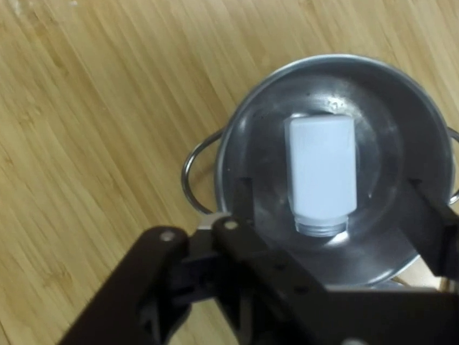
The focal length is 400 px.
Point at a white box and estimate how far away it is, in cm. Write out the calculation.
Location: (323, 166)
Edges: (318, 115), (327, 237)
Apparent span = √((327 - 318)² + (237 - 115)²) = 122 px
Real span ≈ 6.5 cm
Depth = focal length × real span / apparent span = 400 × 6.5 / 122 = 21.3 cm
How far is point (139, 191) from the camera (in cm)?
25.0
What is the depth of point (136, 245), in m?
0.111
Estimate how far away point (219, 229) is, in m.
0.119
